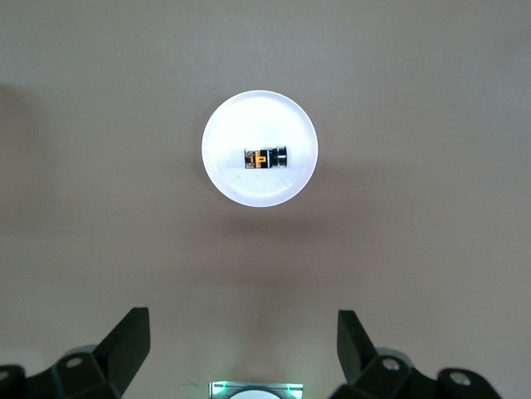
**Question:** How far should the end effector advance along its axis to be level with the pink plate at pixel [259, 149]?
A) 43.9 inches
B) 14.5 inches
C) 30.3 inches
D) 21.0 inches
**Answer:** B

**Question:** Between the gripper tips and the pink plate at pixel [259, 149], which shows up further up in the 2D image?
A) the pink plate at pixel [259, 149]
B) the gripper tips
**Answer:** A

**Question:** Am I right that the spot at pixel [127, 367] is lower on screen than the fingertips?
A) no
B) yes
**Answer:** B

